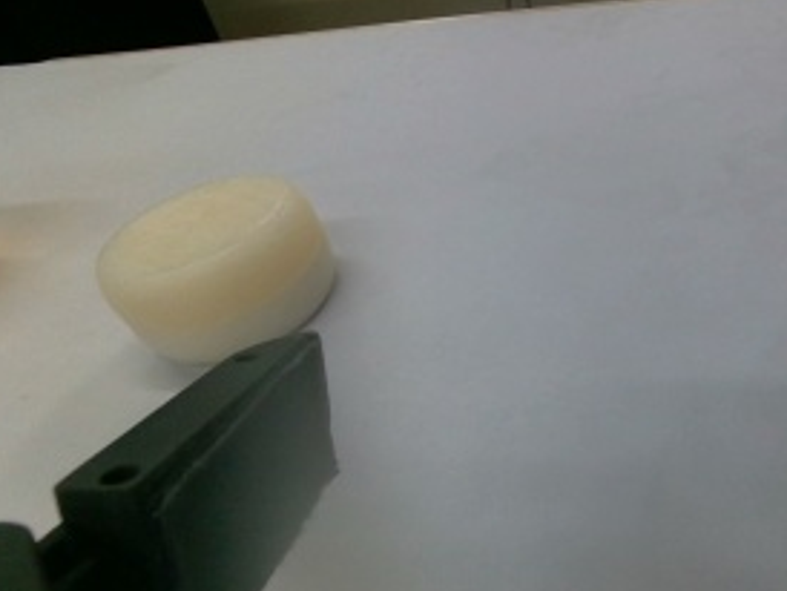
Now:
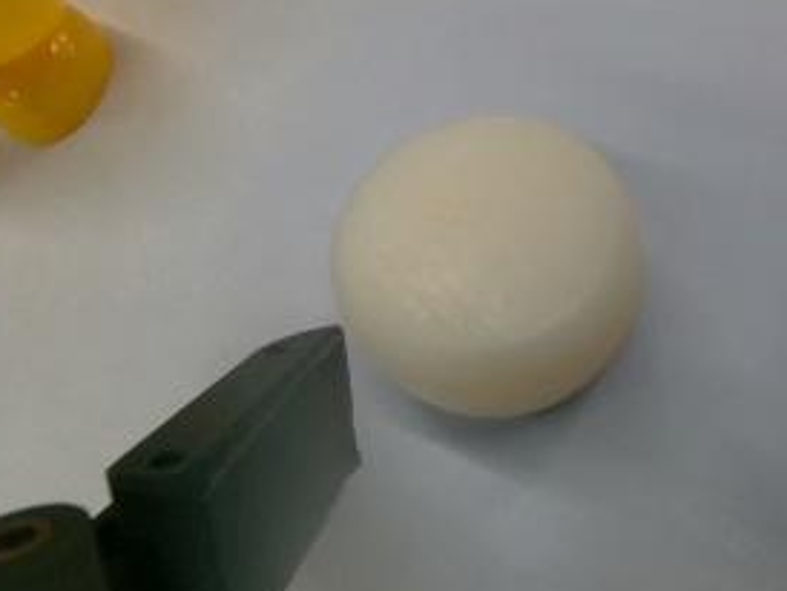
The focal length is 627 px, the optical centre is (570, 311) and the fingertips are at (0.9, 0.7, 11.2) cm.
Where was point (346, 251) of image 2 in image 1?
[108, 256]
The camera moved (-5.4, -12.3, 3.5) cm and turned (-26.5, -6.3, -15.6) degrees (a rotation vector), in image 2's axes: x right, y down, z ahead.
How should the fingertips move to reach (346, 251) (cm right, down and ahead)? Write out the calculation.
Match in image 1: (108, 256)
Lens distortion: small
Without the rotation = (108, 256) rotated by (26.5, 6.3, 15.6) degrees = (201, -194)
Shift in y = -194 - 251 = -445 px
Pixels from centre = -194 - 311 = -505 px
Depth = (focal length * move down - pixels from centre * move ahead) / shift = (627 * (-12.3) - (-505) * 3.5) / (-445) = (-7712.1 - (-1767.5)) / (-445) = -5944.6 / (-445) = 13.4 cm
Right of the camera = (x - centre x) * depth / focal length = (346 - 570) * 13.4 / 627 = -4.8 cm
Down from the camera = (y - centre y) * depth / focal length = (251 - 311) * 13.4 / 627 = -1.3 cm
From the fingertips = (right, down, depth) - fingertips = (-4.8, -1.3, 13.4) - (0.9, 0.7, 11.2) = (-5.7, -2.0, 2.2) cm
Between the fingers? no
